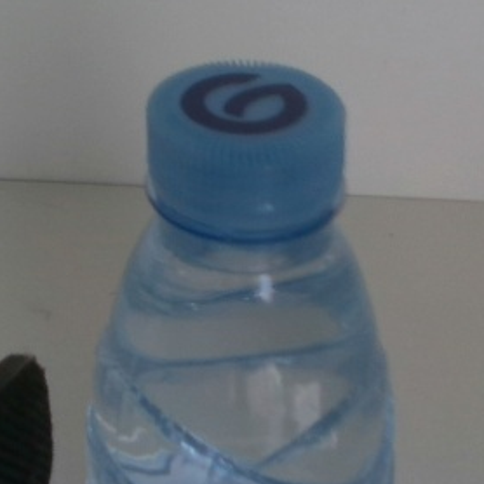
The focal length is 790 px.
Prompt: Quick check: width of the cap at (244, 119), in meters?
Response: 0.095

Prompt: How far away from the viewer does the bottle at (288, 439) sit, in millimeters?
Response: 267

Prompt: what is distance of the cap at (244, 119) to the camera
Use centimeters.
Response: 37.0

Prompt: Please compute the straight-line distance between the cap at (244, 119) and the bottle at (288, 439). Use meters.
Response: 0.158

